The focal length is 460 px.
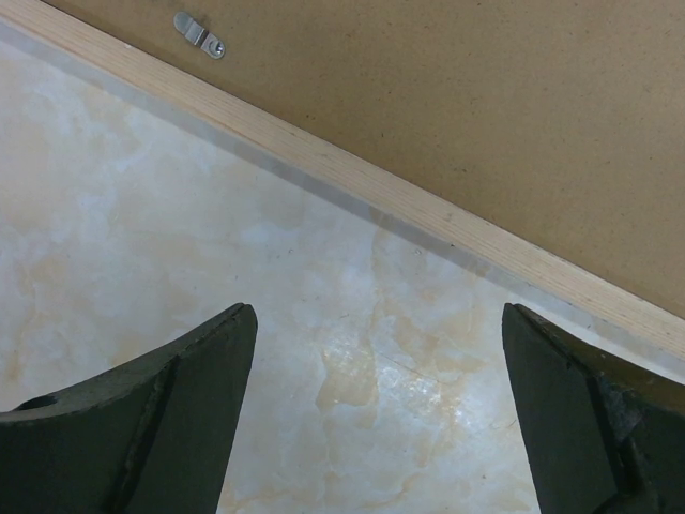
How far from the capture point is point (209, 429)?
4.41 inches

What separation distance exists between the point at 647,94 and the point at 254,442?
233 millimetres

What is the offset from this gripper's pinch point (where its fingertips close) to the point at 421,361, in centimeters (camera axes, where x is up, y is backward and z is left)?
(-2.9, -6.3, -2.5)

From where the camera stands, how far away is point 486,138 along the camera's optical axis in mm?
185

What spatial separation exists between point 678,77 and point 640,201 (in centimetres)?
4.9

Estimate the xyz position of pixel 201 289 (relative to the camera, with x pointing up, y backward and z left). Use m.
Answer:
(-0.015, -0.221, 0.065)

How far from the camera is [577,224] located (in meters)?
0.183

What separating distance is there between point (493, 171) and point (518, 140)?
16mm

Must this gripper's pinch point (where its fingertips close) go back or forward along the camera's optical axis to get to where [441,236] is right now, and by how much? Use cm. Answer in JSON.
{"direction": "forward", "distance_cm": 4.9}

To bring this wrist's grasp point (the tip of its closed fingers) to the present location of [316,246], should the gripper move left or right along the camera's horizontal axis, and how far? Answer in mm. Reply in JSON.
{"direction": "left", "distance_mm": 23}

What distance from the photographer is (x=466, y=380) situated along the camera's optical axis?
8.30 inches

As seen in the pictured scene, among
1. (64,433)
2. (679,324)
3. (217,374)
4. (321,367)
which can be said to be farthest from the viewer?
(321,367)

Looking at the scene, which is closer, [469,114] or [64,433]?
[64,433]

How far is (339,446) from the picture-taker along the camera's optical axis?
0.740 ft

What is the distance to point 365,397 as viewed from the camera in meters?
0.219

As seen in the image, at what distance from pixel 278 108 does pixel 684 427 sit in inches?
7.12

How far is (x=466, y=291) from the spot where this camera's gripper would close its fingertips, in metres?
0.070

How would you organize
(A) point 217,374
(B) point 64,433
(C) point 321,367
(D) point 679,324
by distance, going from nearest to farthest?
(B) point 64,433 < (A) point 217,374 < (D) point 679,324 < (C) point 321,367

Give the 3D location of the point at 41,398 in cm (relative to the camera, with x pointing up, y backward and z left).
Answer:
(-2.4, -8.0, 5.0)

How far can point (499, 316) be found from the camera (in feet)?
0.667

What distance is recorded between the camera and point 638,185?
17.6 cm

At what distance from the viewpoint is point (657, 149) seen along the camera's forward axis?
0.567 ft

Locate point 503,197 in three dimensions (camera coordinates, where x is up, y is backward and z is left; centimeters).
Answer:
(2.5, -18.7, -6.7)

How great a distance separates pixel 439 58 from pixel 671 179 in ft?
0.345

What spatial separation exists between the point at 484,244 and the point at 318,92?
3.71 inches

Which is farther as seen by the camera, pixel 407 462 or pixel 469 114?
pixel 407 462
